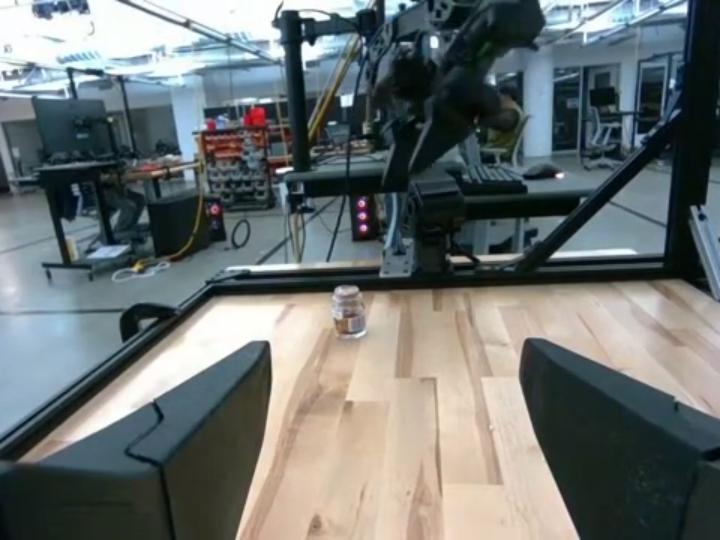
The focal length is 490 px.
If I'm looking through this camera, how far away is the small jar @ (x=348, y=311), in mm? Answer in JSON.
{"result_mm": 604}

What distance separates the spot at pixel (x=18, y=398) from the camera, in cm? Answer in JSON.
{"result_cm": 242.8}

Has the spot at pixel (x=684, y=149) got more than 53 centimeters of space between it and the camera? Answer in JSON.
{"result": true}

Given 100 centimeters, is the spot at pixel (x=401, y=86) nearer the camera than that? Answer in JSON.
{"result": true}

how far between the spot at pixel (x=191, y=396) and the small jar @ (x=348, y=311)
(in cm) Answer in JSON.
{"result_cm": 53.0}

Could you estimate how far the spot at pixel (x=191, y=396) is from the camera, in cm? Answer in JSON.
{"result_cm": 7.6}

